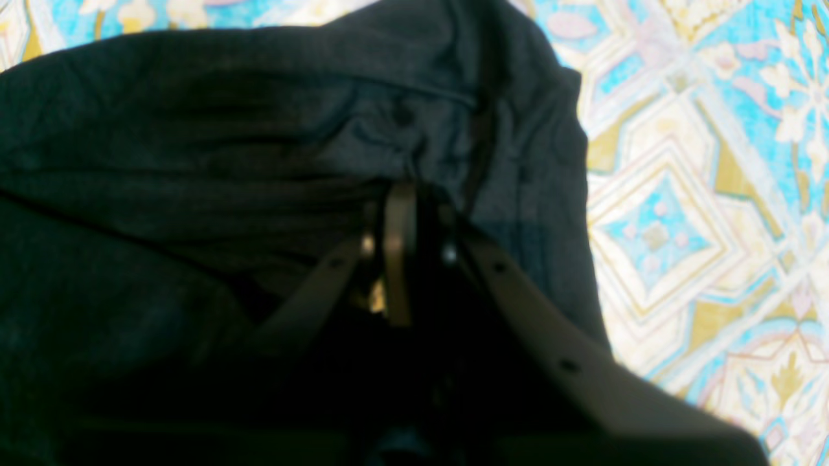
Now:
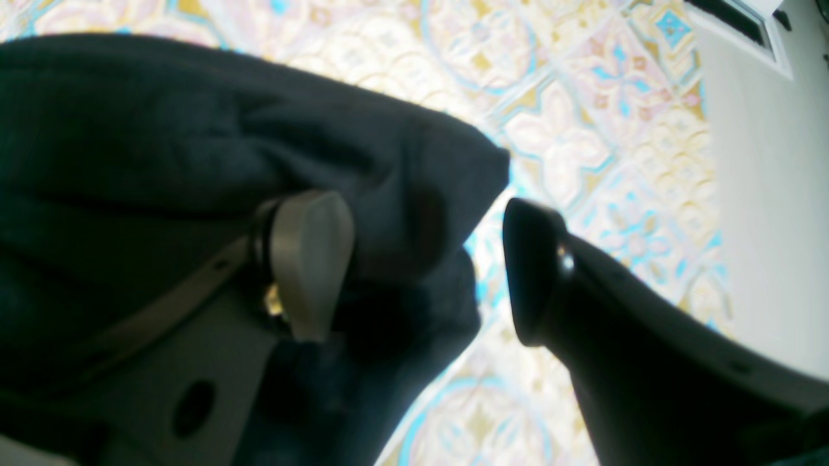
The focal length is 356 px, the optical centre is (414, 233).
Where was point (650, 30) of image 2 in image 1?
out of view
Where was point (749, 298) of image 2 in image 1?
out of view
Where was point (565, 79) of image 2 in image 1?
out of view
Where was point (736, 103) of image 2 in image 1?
out of view
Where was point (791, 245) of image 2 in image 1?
out of view
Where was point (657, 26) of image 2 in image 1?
out of view
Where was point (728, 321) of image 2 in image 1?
out of view
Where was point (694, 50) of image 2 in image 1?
out of view
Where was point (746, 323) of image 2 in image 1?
out of view
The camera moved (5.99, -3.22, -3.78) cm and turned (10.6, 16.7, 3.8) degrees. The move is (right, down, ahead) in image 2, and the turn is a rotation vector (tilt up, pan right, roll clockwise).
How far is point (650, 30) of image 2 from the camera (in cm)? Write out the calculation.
In image 1: out of view, so can't triangulate
Depth by eye ≈ 29.1 cm
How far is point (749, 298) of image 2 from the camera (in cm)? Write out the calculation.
In image 1: out of view, so can't triangulate
Depth by eye ≈ 26.5 cm
